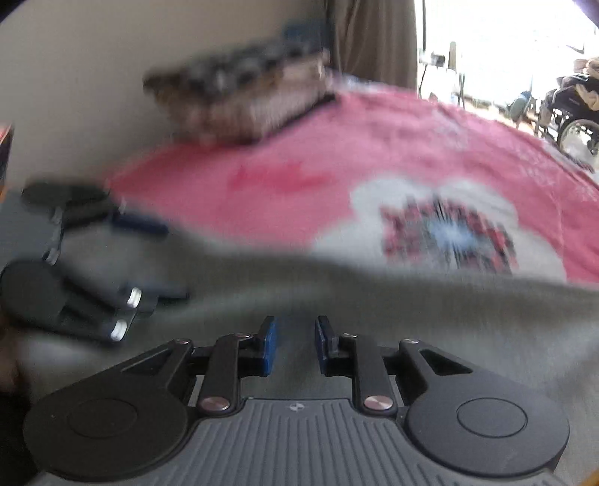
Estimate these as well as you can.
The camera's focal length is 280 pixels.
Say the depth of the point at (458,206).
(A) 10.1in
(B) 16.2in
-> A
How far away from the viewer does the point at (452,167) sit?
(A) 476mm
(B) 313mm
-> B
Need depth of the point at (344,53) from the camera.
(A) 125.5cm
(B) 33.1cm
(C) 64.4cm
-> A
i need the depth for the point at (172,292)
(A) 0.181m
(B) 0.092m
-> A
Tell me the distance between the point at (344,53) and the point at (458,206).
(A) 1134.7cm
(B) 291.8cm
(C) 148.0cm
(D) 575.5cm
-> C
